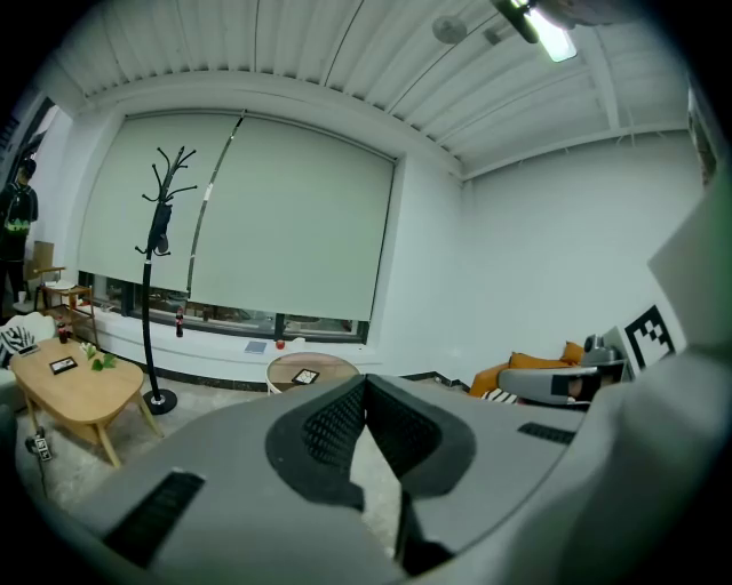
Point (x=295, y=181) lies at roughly 135 cm from the camera.
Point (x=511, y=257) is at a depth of 153 cm.
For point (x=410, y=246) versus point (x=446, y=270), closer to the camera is point (x=410, y=246).
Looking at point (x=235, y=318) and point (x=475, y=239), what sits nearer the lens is point (x=235, y=318).
